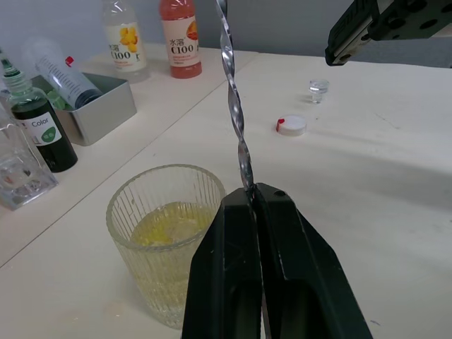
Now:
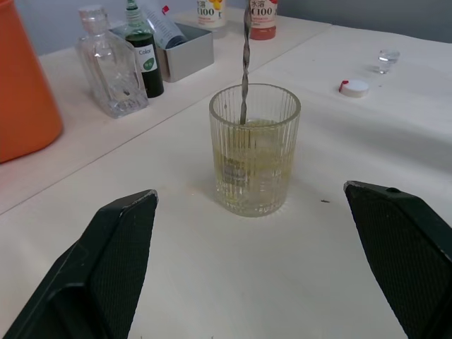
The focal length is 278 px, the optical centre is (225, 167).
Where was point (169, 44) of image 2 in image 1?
[78, 101]
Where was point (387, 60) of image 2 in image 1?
[318, 89]
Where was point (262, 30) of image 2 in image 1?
[186, 67]
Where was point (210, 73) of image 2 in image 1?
[133, 126]
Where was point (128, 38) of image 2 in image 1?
[14, 109]
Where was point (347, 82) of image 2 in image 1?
[283, 120]
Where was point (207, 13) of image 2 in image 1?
[123, 56]
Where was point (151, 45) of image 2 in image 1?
[48, 113]
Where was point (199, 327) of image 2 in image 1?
out of view
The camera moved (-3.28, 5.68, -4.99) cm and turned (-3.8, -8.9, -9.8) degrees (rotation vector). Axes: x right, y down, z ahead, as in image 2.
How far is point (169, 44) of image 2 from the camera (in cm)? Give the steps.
Match in image 1: (78, 101)
Lens distortion: small
With the camera's turn undone = (78, 101) rotated by (3.8, 8.9, 9.8) degrees = (141, 66)
Shift in x = 141 - 169 = -28 px
Pixels from centre = 141 - 225 = -84 px
Depth = (focal length × move right - pixels from centre × move ahead) / shift = (278 × (-3.28) - (-84) × (-4.99)) / (-28) = (-911.84 - 419.16) / (-28) = -1331 / (-28) = 47.5 cm
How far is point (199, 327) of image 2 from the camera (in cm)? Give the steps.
Match in image 1: out of view, so can't triangulate
Depth ≈ 17.9 cm
